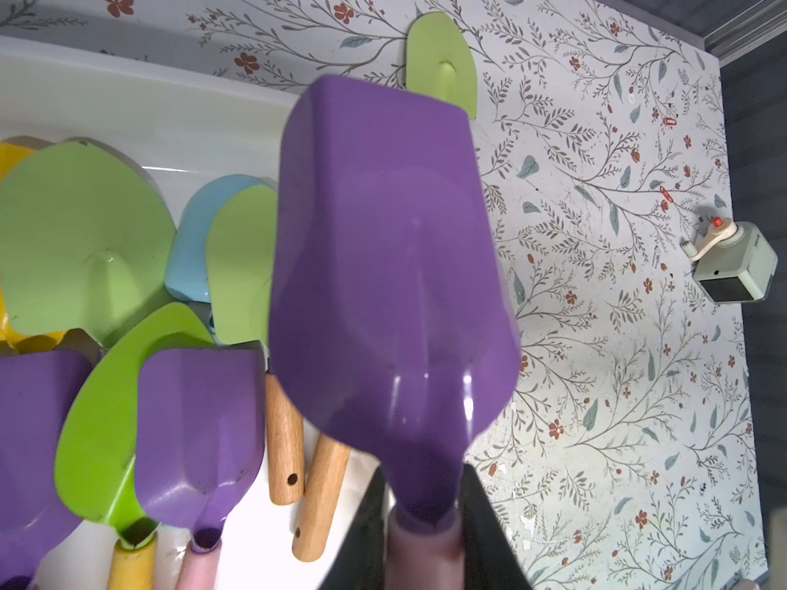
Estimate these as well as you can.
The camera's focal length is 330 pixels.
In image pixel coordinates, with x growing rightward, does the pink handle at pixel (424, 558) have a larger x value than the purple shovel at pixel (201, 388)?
Yes

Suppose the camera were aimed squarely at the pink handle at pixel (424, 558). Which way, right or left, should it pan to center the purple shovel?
Left

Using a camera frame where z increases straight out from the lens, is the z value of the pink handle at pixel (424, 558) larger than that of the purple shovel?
No

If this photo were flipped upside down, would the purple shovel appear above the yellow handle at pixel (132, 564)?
No

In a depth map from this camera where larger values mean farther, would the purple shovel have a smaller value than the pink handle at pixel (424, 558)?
No

